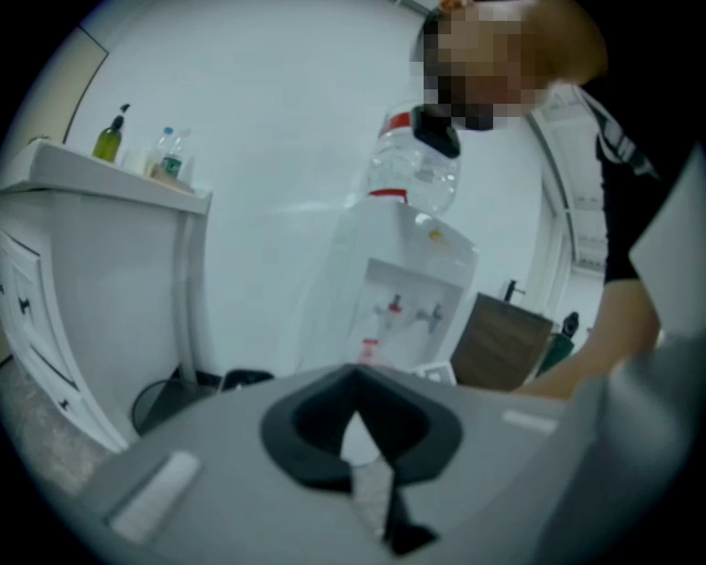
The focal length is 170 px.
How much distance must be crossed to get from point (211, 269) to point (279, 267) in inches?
9.65

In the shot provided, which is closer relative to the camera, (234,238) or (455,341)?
(234,238)

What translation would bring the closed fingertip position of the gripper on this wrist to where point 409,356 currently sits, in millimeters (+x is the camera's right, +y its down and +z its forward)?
(134, 140, 282)

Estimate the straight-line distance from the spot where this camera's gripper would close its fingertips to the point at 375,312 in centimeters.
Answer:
22.0

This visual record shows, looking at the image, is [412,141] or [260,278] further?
[260,278]

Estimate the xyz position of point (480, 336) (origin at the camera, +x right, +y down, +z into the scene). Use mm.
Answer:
(770, 333, 846)

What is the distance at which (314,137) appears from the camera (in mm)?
462

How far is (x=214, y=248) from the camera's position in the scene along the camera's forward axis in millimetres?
455

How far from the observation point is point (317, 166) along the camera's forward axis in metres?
0.49

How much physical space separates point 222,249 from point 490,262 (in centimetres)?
136.8

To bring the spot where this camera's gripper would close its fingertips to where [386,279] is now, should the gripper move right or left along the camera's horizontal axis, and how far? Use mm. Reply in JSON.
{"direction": "right", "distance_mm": 54}

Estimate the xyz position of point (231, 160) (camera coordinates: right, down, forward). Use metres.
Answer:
(-0.404, -0.398, 0.400)

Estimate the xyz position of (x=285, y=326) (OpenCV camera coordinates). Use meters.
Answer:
(-0.260, 0.169, 0.591)

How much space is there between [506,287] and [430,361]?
1.19 m

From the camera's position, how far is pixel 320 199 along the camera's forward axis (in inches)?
20.61

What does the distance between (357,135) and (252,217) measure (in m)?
0.48

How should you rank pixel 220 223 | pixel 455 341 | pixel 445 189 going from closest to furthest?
pixel 445 189 → pixel 220 223 → pixel 455 341

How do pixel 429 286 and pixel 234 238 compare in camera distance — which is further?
pixel 234 238

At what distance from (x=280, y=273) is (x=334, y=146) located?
487 mm

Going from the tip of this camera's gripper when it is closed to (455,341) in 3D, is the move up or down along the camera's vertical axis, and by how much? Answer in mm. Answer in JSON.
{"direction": "down", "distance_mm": 339}

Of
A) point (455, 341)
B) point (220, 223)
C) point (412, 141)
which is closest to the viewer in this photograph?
point (412, 141)

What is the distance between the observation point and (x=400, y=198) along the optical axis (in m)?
0.34

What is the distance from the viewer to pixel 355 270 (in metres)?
0.28

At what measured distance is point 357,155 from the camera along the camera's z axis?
0.52 m

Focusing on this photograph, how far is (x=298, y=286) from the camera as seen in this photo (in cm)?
57.2

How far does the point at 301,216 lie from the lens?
1.707ft

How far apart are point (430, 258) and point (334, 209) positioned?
38.5cm
